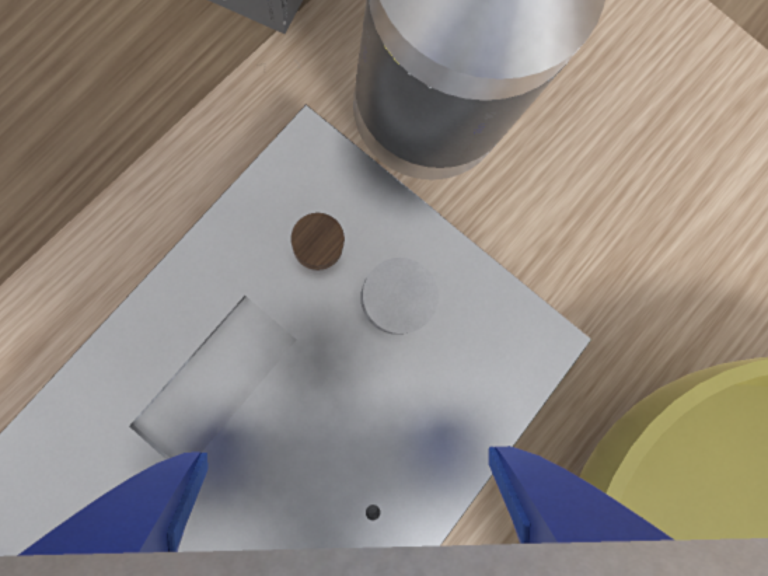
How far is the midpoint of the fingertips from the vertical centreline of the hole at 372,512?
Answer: Around 24 mm
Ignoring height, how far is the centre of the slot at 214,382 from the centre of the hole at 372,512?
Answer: Around 63 mm
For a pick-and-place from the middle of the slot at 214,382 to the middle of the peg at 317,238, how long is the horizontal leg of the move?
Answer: Around 54 mm
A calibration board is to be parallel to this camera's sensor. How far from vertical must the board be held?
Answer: Around 82°
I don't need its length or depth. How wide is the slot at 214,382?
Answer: Around 22 mm
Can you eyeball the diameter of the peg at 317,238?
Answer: Around 17 mm
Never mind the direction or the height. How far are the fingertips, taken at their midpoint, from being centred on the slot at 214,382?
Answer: Around 44 mm
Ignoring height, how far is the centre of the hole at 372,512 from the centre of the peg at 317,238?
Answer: Around 85 mm
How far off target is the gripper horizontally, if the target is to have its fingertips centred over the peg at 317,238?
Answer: Around 62 mm
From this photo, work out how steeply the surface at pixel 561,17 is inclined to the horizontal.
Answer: Around 57°
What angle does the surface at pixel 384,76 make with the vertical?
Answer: Around 0°
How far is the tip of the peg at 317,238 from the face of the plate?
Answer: Around 12 mm
